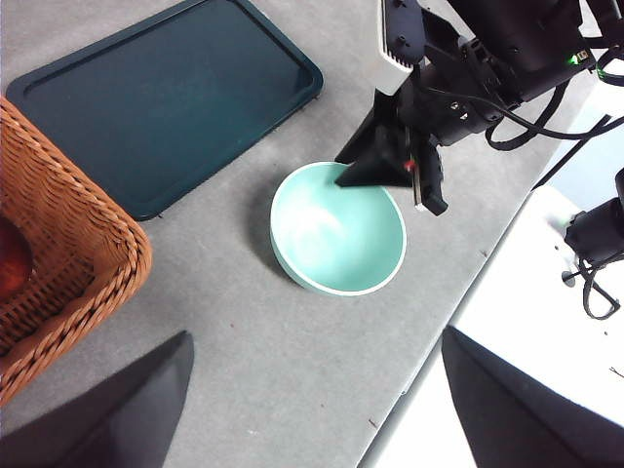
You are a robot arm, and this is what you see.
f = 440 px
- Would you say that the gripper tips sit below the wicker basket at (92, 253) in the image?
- yes
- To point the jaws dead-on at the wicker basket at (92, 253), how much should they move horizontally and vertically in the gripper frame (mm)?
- 165 mm left, 54 mm down
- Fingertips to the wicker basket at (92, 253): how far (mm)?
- 258 mm
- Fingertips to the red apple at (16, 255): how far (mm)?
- 249 mm
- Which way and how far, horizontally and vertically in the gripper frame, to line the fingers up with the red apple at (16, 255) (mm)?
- 192 mm left, 40 mm down
